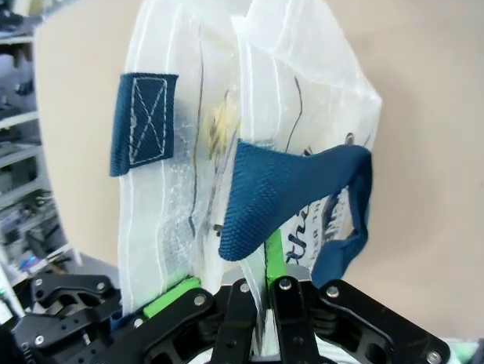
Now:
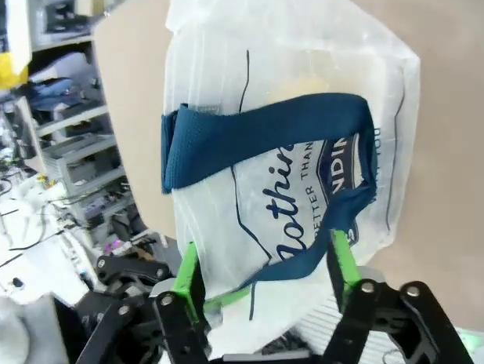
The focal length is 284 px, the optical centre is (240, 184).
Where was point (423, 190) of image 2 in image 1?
[374, 218]
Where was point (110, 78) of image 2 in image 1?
[47, 81]
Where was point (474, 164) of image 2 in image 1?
[423, 195]
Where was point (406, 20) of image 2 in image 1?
[376, 61]
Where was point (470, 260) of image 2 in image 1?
[416, 278]
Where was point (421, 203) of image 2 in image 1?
[372, 230]
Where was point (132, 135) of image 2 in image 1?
[65, 147]
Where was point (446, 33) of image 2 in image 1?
[412, 78]
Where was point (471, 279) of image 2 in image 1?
[416, 295]
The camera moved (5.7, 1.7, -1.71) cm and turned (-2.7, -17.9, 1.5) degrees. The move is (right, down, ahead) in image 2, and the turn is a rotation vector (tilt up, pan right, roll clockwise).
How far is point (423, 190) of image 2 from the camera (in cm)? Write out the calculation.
Match in image 1: (374, 218)
Lens distortion: too large to triangulate
Estimated depth: about 29.5 cm
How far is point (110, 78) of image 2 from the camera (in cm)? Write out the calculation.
Match in image 1: (47, 81)
Lens distortion: too large to triangulate
Estimated depth: about 63.3 cm
